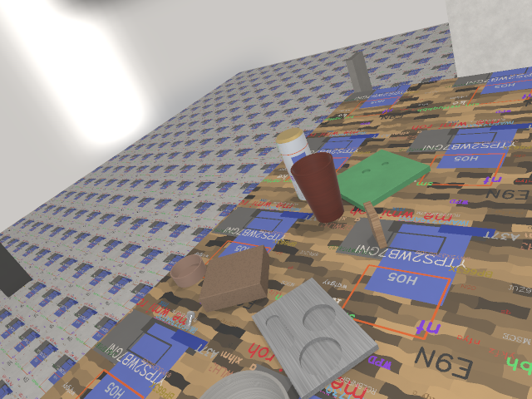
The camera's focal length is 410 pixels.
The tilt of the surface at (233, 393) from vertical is 22 degrees.
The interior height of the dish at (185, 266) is 2 centimeters.
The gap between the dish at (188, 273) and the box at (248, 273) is 2 centimeters.
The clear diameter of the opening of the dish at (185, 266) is 6 centimeters.
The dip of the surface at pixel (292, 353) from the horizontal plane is 0 degrees.
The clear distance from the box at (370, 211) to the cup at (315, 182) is 8 centimeters.
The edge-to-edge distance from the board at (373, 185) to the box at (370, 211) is 6 centimeters.
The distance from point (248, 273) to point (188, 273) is 16 centimeters.
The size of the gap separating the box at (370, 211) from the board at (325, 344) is 10 centimeters.
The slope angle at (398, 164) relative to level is 0 degrees.
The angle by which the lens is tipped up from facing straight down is 63 degrees.
